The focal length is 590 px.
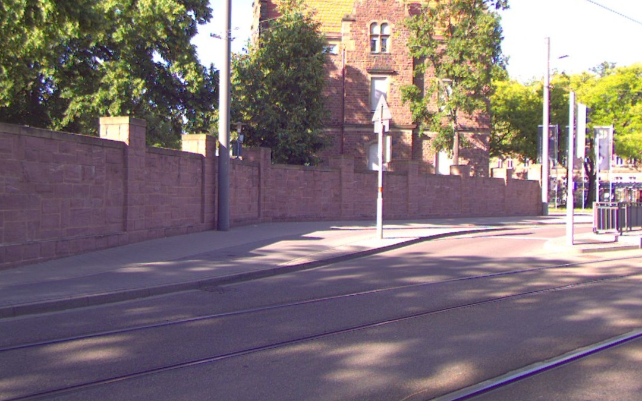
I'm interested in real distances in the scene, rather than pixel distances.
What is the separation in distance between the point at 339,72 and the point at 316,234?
98.6 feet

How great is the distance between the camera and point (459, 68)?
38.5m

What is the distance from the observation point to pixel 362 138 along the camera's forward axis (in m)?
44.4

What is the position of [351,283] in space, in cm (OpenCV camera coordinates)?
(45, 126, 944)

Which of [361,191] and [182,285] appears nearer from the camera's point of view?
[182,285]

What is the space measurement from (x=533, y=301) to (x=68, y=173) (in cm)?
805

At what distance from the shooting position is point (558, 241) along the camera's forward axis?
16.4 metres

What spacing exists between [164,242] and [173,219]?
8.15ft

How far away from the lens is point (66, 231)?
10532 millimetres

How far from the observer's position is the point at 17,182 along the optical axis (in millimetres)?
9207

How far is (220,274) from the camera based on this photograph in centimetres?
945

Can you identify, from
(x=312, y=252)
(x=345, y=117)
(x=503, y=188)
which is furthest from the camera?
(x=345, y=117)

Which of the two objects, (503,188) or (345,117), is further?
(345,117)

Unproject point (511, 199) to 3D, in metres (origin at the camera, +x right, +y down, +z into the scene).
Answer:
(11.08, -0.11, 36.90)

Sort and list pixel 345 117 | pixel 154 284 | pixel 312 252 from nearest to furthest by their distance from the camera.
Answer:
pixel 154 284 < pixel 312 252 < pixel 345 117

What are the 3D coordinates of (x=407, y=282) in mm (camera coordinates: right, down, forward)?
(1370, 1288, 9939)

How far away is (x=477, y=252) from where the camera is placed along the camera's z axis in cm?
1446

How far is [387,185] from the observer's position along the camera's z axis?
27.5m

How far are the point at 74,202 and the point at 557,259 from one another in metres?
10.2

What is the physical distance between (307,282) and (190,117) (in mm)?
25593

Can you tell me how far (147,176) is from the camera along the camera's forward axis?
13492 mm

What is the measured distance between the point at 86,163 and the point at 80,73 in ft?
77.3

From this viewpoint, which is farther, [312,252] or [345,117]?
[345,117]
